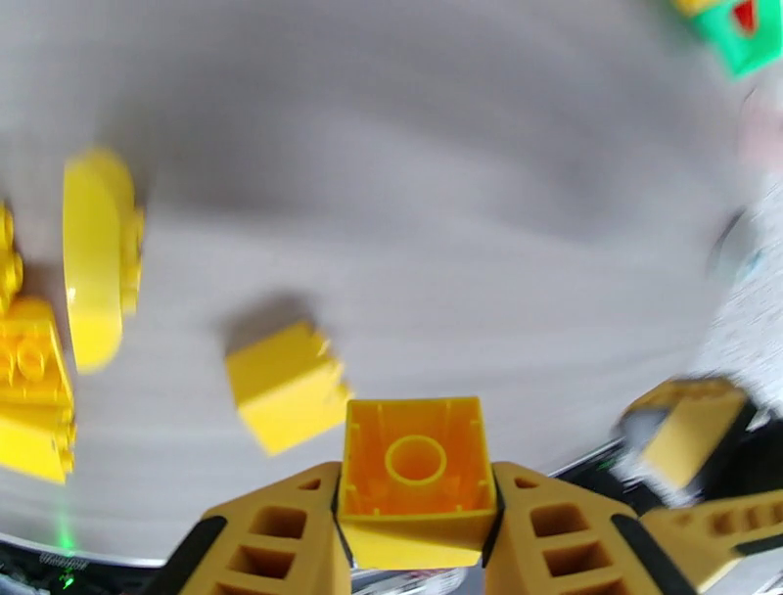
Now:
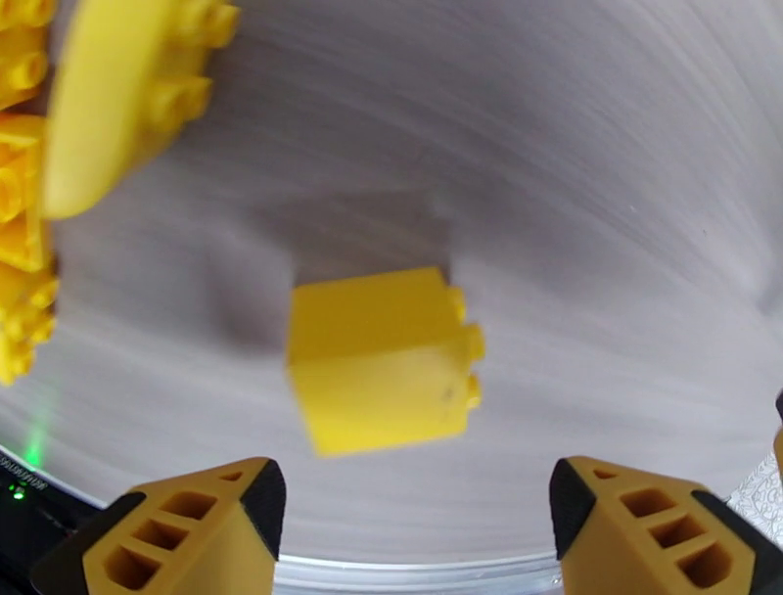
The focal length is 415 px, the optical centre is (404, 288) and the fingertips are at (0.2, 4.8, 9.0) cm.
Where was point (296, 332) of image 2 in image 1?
[235, 385]
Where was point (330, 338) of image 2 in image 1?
[255, 385]
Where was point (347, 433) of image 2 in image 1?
[282, 436]
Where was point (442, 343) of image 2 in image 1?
[317, 371]
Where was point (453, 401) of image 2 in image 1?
[332, 404]
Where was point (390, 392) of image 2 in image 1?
[295, 407]
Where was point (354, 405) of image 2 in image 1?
[280, 419]
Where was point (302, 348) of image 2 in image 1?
[242, 394]
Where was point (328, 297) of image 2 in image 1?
[247, 359]
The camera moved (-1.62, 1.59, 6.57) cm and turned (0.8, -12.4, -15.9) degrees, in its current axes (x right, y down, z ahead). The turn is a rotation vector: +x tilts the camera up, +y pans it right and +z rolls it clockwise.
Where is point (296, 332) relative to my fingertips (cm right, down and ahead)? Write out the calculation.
Match in image 1: (235, 385)
Lens distortion: too large to triangulate
Estimated depth ~ 9.0 cm
Right of the camera = (x - centre x) * depth / focal length = (296 - 404) * 9.0 / 415 = -2.3 cm
Down from the camera = (y - centre y) * depth / focal length = (332 - 288) * 9.0 / 415 = 1.0 cm
Offset = (right, down, depth) - fingertips = (-2.3, 1.0, 9.0) - (0.2, 4.8, 9.0) = (-2.5, -3.8, 0.0) cm
Between the fingers? no
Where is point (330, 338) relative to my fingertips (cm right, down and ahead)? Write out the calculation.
Match in image 1: (255, 385)
Lens distortion: too large to triangulate
Estimated depth ~ 8.7 cm
Right of the camera = (x - centre x) * depth / focal length = (330 - 404) * 8.7 / 415 = -1.6 cm
Down from the camera = (y - centre y) * depth / focal length = (338 - 288) * 8.7 / 415 = 1.0 cm
Offset = (right, down, depth) - fingertips = (-1.6, 1.0, 8.7) - (0.2, 4.8, 9.0) = (-1.8, -3.8, -0.3) cm
Between the fingers? no
